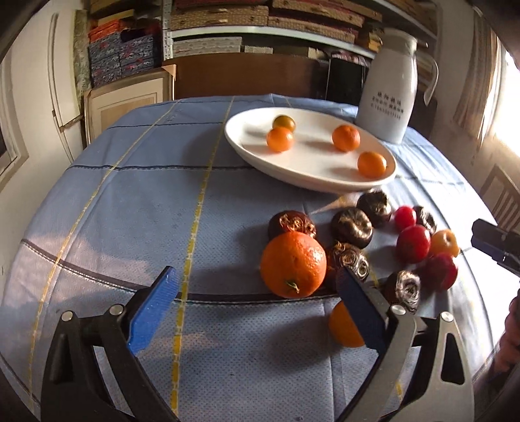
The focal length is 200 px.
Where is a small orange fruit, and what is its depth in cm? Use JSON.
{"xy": [293, 264], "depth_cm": 11.6}
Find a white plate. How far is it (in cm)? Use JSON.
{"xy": [313, 164], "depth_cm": 25.8}
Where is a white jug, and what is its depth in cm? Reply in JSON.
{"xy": [390, 85], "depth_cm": 30.7}
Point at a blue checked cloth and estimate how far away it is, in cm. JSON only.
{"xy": [259, 358], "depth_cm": 10.6}
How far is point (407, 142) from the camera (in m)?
0.422
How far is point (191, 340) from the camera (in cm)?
11.1
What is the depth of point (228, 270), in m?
0.152
